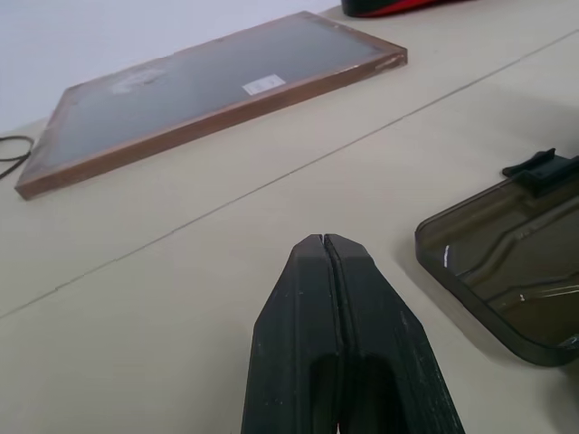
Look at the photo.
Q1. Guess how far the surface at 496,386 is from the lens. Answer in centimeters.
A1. 11.9

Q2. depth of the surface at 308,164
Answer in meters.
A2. 0.254

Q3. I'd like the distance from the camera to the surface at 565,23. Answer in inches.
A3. 13.1

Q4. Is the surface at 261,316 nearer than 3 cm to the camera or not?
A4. No

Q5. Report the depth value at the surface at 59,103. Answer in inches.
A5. 17.6

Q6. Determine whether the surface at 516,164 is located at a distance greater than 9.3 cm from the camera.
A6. Yes

